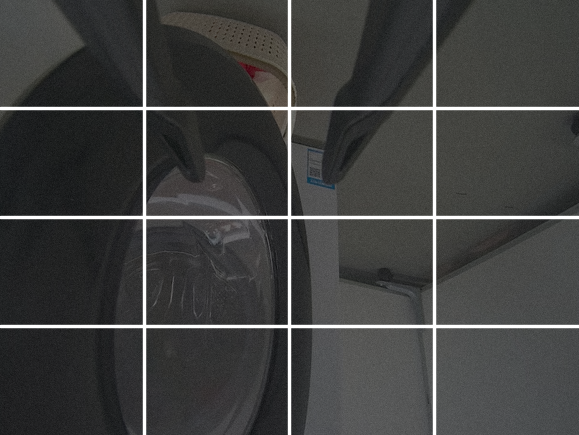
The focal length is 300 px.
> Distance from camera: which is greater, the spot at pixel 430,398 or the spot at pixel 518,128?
The spot at pixel 430,398.
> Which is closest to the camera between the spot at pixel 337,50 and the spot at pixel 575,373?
The spot at pixel 337,50.
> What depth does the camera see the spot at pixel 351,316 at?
44.2 inches.
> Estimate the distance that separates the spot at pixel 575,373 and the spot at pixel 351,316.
23.7 inches.
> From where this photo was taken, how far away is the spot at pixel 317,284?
20.4 inches.
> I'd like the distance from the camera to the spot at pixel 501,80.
22.4 inches.
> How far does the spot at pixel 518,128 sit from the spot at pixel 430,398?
34.6 inches.
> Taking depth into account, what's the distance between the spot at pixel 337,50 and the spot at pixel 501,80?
12.0 inches.
